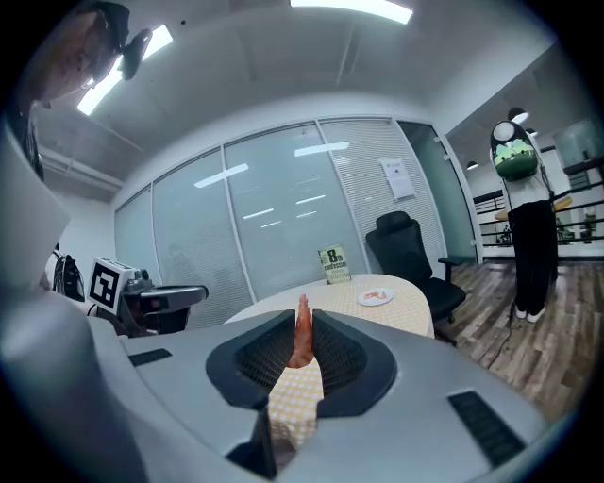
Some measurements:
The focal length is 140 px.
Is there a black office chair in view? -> Yes
